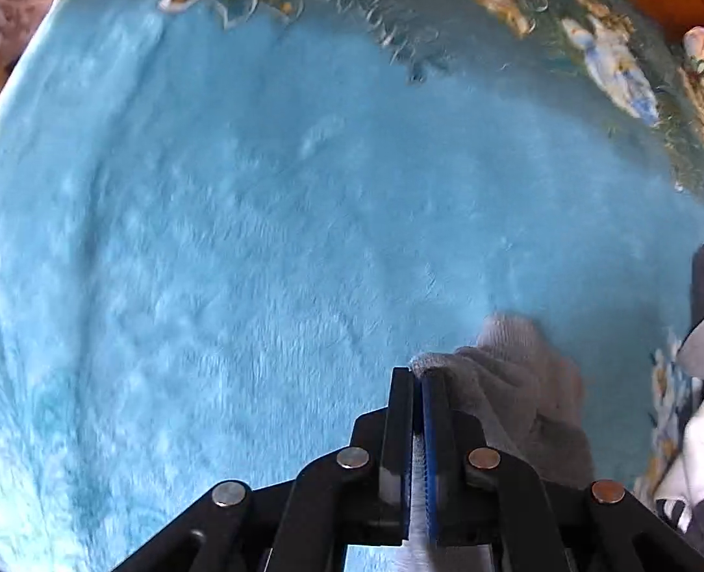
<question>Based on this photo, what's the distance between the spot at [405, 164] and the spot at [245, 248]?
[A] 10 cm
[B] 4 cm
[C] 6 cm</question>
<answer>[A] 10 cm</answer>
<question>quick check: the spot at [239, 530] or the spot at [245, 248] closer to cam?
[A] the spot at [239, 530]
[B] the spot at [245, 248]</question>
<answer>[A] the spot at [239, 530]</answer>
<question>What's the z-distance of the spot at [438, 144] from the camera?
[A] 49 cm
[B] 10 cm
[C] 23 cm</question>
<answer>[C] 23 cm</answer>
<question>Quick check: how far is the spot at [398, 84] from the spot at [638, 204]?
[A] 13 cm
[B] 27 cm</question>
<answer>[B] 27 cm</answer>
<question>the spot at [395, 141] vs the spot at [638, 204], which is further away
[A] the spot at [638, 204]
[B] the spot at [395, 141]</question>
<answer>[A] the spot at [638, 204]</answer>
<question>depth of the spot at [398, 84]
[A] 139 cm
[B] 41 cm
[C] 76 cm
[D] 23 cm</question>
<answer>[D] 23 cm</answer>
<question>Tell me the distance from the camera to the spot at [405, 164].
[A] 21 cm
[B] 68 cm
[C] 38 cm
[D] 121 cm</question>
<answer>[A] 21 cm</answer>
